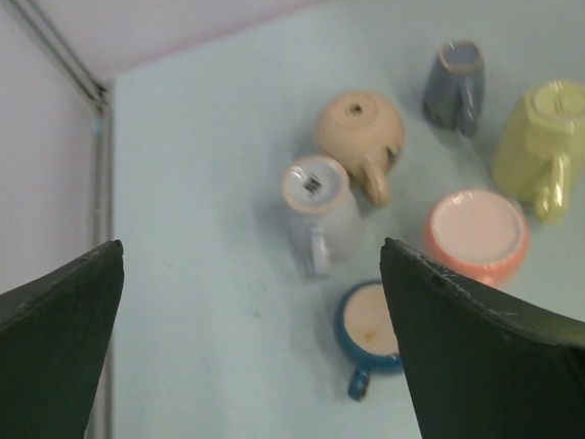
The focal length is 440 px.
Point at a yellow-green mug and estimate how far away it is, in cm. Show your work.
Location: (550, 138)
Opposite edges: (521, 200), (575, 82)
Size in pixels = sqrt((575 - 521)^2 + (200 - 82)^2) = 130 px
Physical size ≈ 11.9 cm
Distance from the camera = focal length * physical size / size in pixels = 440 * 11.9 / 130 = 40.3 cm
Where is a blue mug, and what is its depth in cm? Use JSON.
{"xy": [363, 321], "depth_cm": 38.3}
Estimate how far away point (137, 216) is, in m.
0.581
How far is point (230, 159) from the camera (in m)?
0.589
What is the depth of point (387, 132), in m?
0.455
